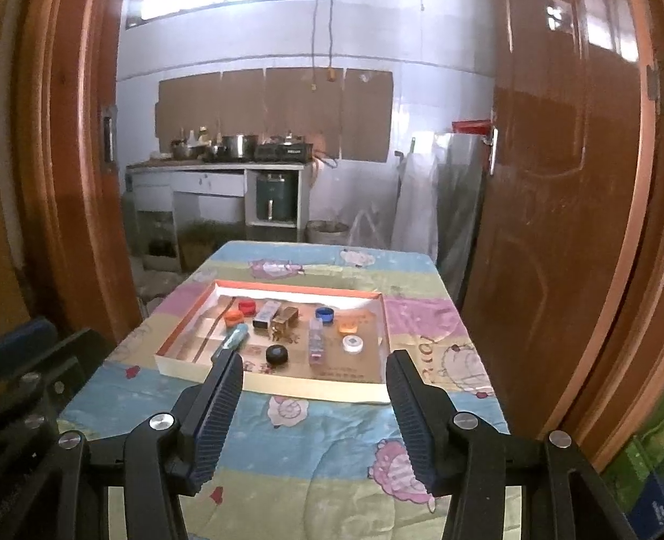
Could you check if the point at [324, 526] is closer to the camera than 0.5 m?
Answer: Yes.
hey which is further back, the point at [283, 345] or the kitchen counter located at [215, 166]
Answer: The kitchen counter located at [215, 166].
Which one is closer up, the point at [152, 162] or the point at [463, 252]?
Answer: The point at [463, 252].
